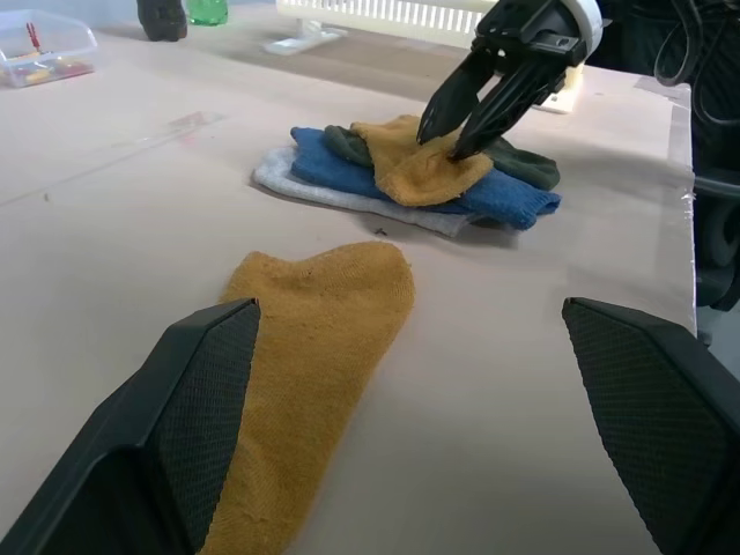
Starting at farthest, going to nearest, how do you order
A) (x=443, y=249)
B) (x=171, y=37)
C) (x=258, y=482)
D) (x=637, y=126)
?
(x=171, y=37) → (x=637, y=126) → (x=443, y=249) → (x=258, y=482)

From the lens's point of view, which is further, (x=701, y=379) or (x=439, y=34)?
(x=439, y=34)

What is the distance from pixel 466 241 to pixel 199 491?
234 mm

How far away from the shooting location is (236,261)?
0.250 meters

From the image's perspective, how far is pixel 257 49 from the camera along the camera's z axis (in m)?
0.599

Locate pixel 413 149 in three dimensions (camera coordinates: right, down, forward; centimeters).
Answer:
(2.7, -8.6, 29.6)

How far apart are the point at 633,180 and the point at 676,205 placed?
0.131 feet

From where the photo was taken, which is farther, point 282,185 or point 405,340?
point 282,185

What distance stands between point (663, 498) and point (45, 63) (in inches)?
24.31

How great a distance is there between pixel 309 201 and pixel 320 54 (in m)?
0.378

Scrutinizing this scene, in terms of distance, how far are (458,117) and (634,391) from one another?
10.18 inches

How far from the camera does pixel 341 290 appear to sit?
8.97 inches

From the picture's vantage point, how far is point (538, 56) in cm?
26.2

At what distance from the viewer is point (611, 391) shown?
0.084m

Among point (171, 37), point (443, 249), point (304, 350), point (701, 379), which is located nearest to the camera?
point (701, 379)

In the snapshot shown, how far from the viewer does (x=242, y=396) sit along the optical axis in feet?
0.297

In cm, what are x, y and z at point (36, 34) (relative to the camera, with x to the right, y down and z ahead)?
(-39.0, -28.8, 51.8)

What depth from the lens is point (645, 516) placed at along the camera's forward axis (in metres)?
0.073

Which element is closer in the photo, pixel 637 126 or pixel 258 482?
pixel 258 482

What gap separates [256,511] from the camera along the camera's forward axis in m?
0.140

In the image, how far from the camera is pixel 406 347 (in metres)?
0.207

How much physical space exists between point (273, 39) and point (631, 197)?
534 mm

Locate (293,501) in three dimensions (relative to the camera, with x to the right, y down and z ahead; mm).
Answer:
(-25, 71, 145)
